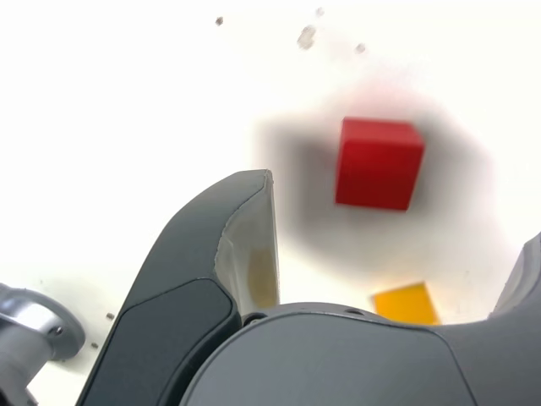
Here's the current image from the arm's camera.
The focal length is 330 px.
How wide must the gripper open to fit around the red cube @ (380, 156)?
0.041 m
